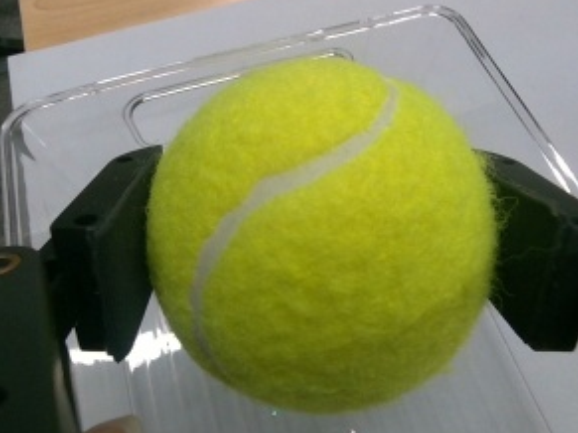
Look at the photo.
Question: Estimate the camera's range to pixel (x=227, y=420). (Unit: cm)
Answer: 16.2 centimeters.

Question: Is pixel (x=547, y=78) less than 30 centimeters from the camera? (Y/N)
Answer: Y.

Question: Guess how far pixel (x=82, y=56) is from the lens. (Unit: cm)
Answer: 24.5 centimeters.

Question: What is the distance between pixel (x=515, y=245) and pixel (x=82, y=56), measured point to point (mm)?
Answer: 248 millimeters.

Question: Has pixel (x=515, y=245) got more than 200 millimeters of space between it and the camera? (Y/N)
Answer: N.

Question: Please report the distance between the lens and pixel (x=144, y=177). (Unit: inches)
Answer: 3.6 inches.

